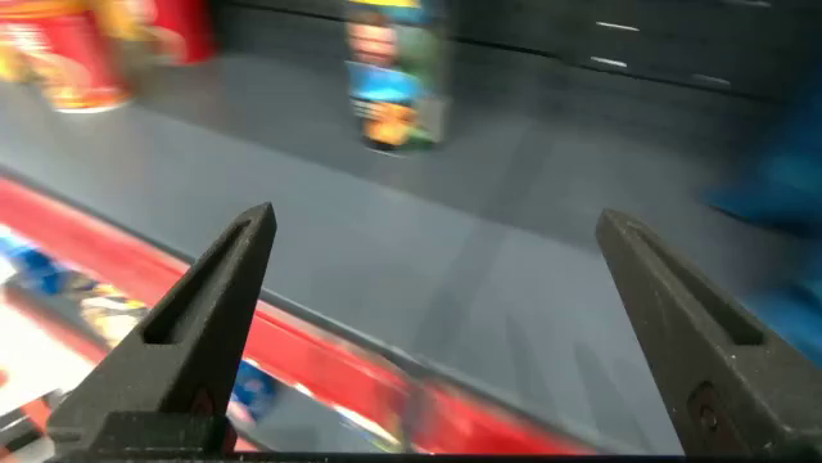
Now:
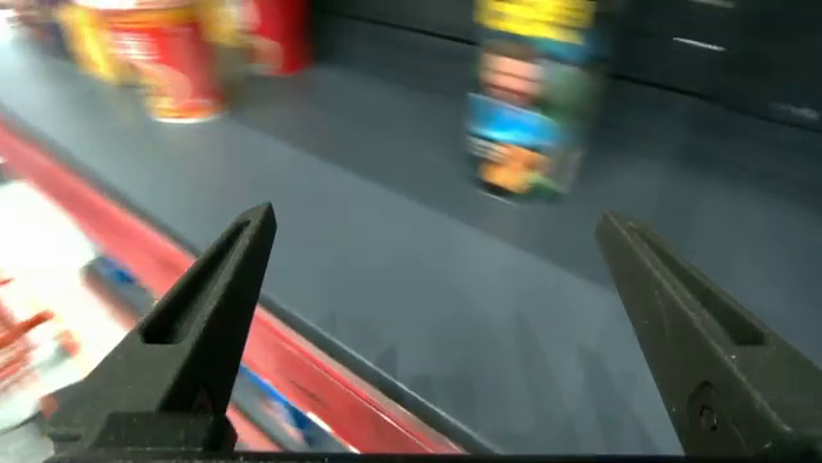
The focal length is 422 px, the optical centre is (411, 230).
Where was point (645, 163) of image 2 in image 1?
[512, 116]
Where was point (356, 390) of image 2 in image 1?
[261, 312]
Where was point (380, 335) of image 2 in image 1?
[281, 267]
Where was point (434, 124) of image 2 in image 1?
[332, 97]
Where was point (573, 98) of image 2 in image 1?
[425, 55]
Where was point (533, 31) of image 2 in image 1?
[381, 1]
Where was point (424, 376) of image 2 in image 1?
[318, 293]
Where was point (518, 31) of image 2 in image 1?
[369, 1]
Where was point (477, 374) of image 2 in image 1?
[362, 286]
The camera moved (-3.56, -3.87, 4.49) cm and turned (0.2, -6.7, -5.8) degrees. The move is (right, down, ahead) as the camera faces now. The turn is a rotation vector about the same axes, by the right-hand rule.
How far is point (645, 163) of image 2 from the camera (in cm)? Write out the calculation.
Same point in image 1: (512, 116)
Lens distortion: small
With the camera's turn undone = (512, 116) rotated by (-0.2, 6.7, 5.8) degrees = (577, 127)
Parallax in x = 577 − 645 = -68 px
Pixels from centre = 577 − 411 = 166 px
Depth = (focal length × move right − pixels from centre × move ahead) / parallax = (422 × (-3.56) − 166 × 4.49) / (-68) = (-1502.32 − 745.34) / (-68) = -2247.66 / (-68) = 33.1 cm
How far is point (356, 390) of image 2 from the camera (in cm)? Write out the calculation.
Same point in image 1: (261, 312)
Lens distortion: small
With the camera's turn undone = (261, 312) rotated by (-0.2, 6.7, 5.8) degrees = (307, 298)
Parallax in y = 298 − 390 = -92 px
Pixels from centre = 298 − 230 = 68 px
Depth = (focal length × move down − pixels from centre × move ahead) / parallax = (422 × (-3.87) − 68 × 4.49) / (-92) = (-1633.14 − 305.32) / (-92) = -1938.46 / (-92) = 21.1 cm
